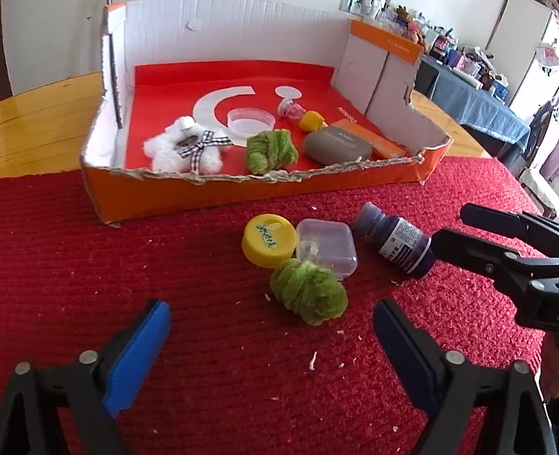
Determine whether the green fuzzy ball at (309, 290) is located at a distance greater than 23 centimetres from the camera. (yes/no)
No
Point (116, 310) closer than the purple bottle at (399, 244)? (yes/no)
Yes
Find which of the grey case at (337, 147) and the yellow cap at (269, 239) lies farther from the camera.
grey case
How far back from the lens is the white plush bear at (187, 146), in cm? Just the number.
16.6
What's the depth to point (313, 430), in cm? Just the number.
9.6
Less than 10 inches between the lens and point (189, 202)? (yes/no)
Yes
